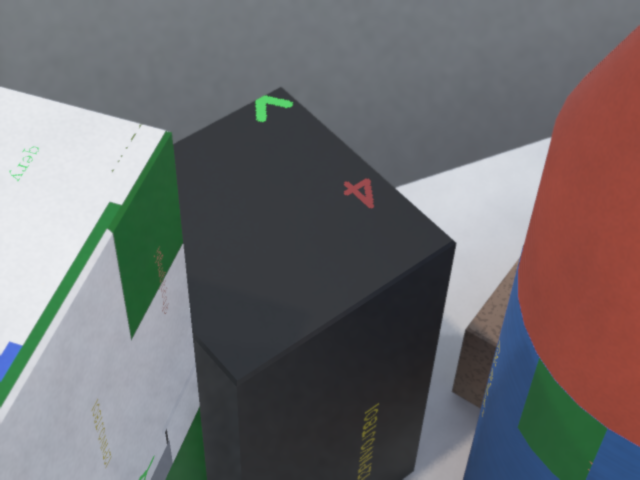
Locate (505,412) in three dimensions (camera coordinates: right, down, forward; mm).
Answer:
(39, 36, 245)

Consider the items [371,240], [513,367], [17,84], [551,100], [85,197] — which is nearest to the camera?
[85,197]

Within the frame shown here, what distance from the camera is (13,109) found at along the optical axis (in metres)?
0.195

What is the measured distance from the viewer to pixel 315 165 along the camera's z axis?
11.60 inches

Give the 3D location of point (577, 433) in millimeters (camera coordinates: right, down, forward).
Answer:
(48, 36, 218)

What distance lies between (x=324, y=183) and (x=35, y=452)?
0.438ft

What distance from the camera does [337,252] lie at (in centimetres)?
27.7

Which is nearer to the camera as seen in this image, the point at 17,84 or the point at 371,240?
the point at 371,240

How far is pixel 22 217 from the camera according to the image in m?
0.180

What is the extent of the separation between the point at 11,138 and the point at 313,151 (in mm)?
118

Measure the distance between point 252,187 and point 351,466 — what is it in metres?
0.091

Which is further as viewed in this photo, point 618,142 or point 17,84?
point 17,84

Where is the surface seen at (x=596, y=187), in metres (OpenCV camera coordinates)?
(0.045, -0.009, 0.188)

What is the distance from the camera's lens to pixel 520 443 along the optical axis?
241mm

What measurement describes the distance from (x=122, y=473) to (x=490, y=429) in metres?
0.085

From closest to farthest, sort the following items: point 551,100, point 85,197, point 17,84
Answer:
1. point 85,197
2. point 17,84
3. point 551,100

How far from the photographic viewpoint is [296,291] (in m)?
0.269

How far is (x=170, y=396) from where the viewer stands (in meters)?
0.236

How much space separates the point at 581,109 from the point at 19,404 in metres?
0.104

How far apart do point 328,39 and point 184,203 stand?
0.553 meters

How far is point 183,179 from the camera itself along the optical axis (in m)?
0.290

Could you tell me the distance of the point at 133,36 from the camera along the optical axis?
745 mm

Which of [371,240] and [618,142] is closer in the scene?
[618,142]
